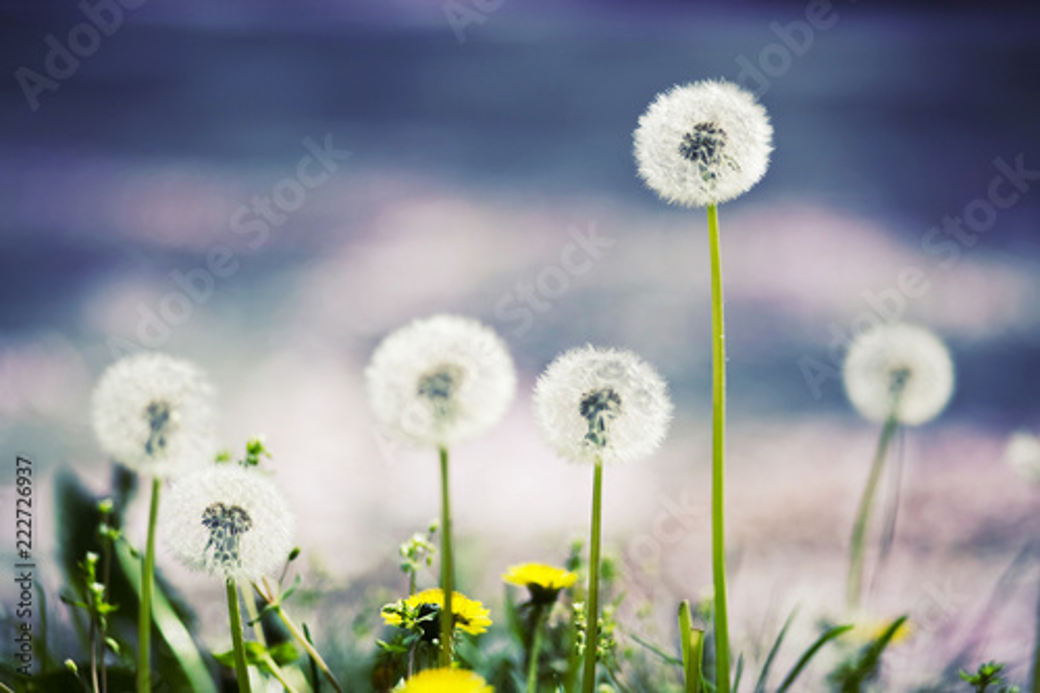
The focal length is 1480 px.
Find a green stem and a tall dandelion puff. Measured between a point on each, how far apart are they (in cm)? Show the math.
Green stem: at (593, 583), depth ≈ 46.6 cm
Tall dandelion puff: at (442, 406), depth ≈ 44.9 cm
Offset in the image plane ≈ 7.3 cm
Depth offset = 46.6 - 44.9 = 1.7 cm
Total distance = sqrt(offset in the image plane^2 + depth offset^2) = sqrt(7.3^2 + 1.7^2) = 7.5 cm
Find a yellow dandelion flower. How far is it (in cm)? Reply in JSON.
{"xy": [433, 606], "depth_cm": 49.5}
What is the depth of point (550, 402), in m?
0.483
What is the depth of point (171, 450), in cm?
47.6
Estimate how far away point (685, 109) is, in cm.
52.4
